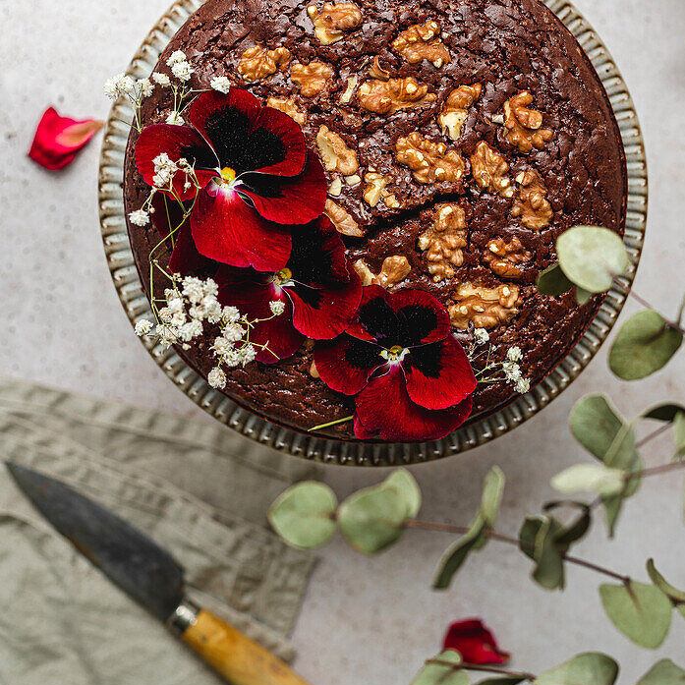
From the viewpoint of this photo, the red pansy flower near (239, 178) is 0.560 meters away.
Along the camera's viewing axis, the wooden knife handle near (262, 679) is 0.705 meters out.
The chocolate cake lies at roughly 0.586 meters from the camera.
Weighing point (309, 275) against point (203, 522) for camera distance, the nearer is point (309, 275).
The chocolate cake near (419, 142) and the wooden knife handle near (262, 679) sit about 0.287 meters from each other.
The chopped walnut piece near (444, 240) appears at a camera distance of 0.589 meters.
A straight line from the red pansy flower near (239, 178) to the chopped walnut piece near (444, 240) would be 0.088 meters long.
